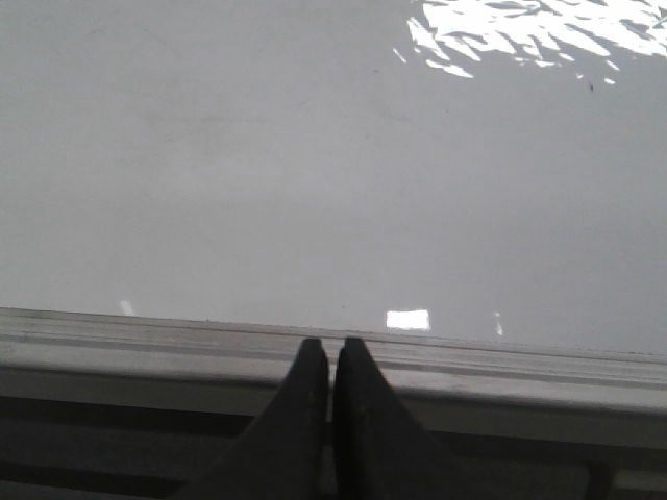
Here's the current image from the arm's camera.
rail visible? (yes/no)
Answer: yes
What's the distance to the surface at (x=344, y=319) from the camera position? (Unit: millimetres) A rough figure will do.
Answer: 181 millimeters
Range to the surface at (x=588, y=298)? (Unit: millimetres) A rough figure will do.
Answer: 180 millimeters
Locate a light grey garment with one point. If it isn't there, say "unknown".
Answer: unknown
